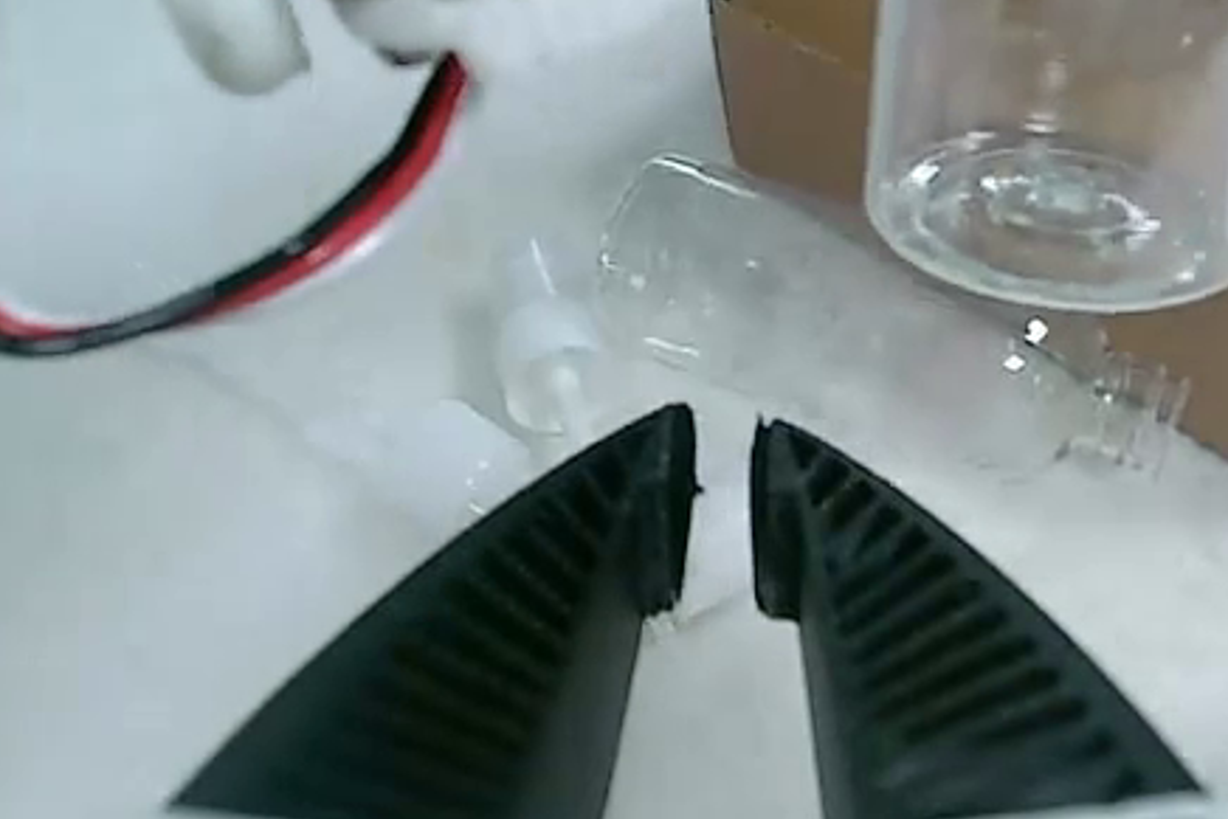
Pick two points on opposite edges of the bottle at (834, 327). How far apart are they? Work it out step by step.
Physical span ≈ 14.2 cm
Endpoints: (606, 231), (1158, 465)
Apparent span = sqrt((1158 - 606)^2 + (465 - 231)^2) = 600 px
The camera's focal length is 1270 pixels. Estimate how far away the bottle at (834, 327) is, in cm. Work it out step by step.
Distance from the camera = focal length * physical span / apparent span = 1270 * 14.2 / 600 = 30.1 cm
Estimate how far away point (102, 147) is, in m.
0.370
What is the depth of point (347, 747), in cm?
8.8
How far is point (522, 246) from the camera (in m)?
0.313
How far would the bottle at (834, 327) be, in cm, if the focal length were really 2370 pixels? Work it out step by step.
Distance from the camera = focal length * physical span / apparent span = 2370 * 14.2 / 600 = 56.1 cm
